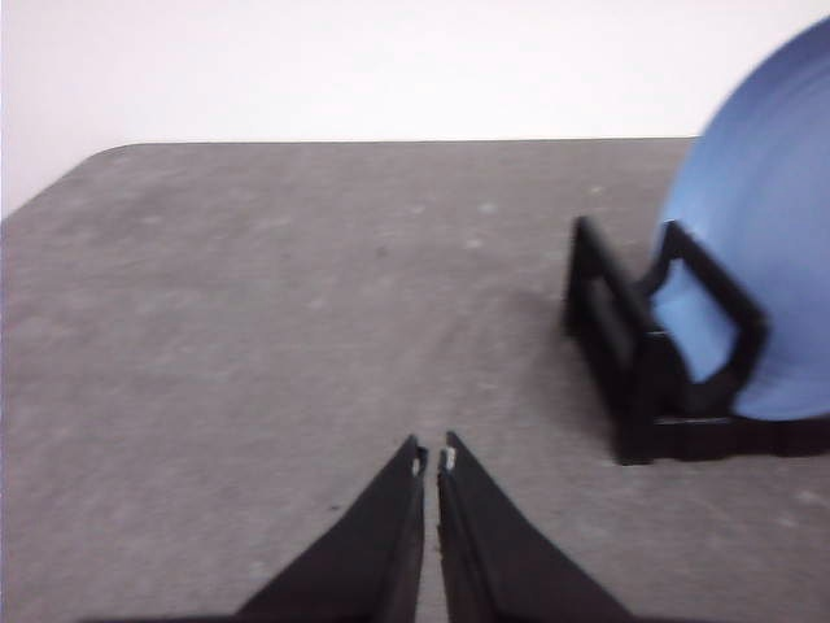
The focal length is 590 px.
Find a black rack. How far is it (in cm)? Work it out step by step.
Location: (672, 415)
Edge pixels: (690, 236), (701, 458)
Span in the image = √((701 − 690)² + (458 − 236)²) = 222 px
Actual span ≈ 11.7 cm
Depth = focal length × actual span ÷ span in the image = 590 × 11.7 ÷ 222 = 31.1 cm
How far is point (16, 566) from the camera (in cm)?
25.0
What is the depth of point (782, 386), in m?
0.289
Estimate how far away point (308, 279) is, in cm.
44.6
